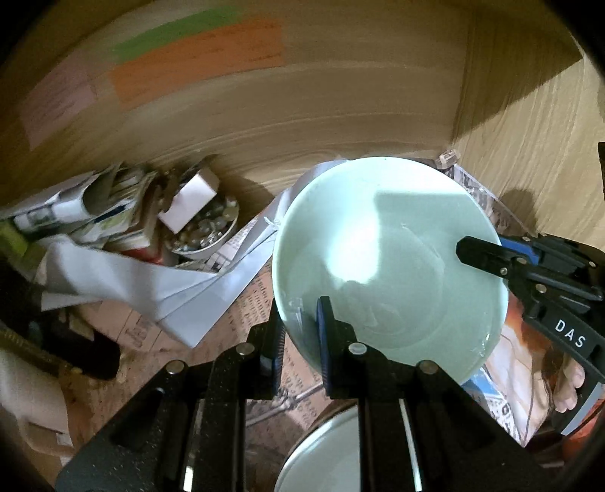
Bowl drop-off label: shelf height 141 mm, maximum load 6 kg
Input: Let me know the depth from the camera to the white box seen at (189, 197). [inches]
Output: around 9 inches
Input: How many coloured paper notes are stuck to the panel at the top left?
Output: There are three coloured paper notes.
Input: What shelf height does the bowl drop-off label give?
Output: 141 mm
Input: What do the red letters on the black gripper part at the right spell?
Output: The letters are white; they spell DAS.
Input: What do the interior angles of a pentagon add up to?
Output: The interior angles of a pentagon add up to 540 degrees.
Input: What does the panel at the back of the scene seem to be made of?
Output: It seems to be made of wood, or something with a wood-grain finish.
